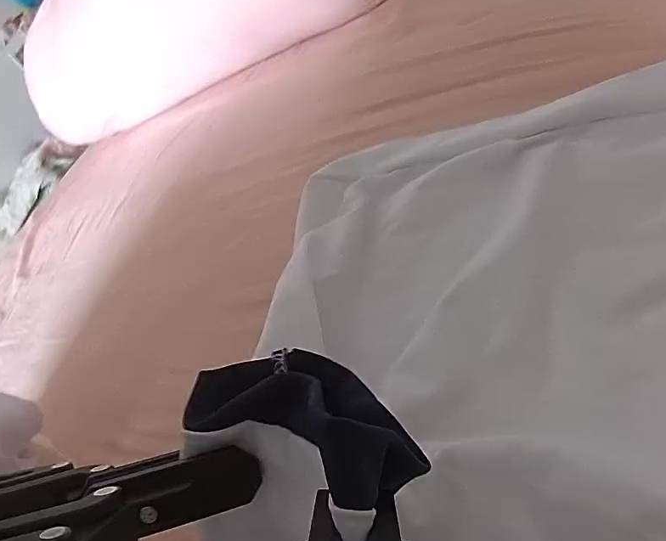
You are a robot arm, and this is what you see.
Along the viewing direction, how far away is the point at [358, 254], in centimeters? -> about 32.6 centimeters
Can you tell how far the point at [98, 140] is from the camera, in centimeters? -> about 108.2 centimeters
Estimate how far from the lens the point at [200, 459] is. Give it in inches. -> about 6.2 inches
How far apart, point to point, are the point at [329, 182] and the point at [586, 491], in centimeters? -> about 29.2 centimeters
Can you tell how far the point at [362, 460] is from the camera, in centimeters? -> about 10.8 centimeters
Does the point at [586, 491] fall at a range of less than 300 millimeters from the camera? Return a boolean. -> true
